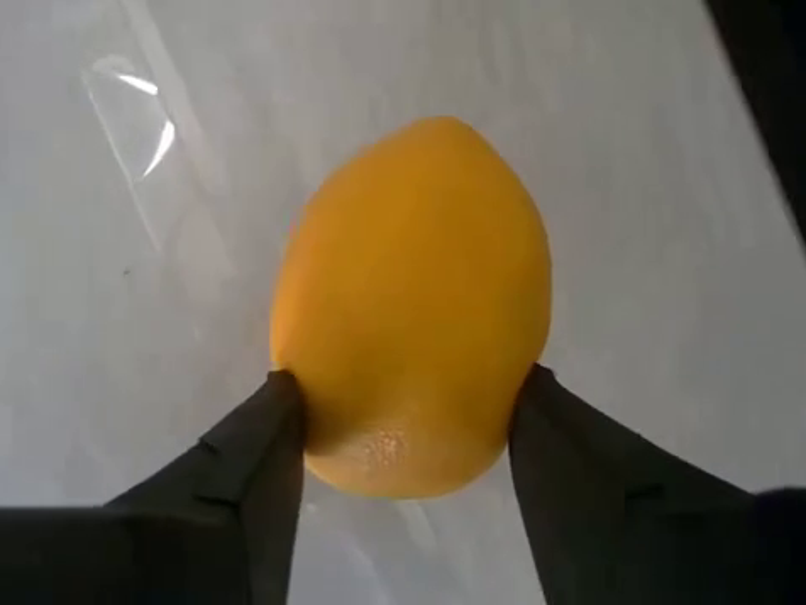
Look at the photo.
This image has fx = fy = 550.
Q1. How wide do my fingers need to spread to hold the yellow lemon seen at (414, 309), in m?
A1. ~0.052 meters

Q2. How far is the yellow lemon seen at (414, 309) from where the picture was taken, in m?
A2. ~0.095 meters

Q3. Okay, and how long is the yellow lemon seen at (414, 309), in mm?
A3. ~75 millimeters

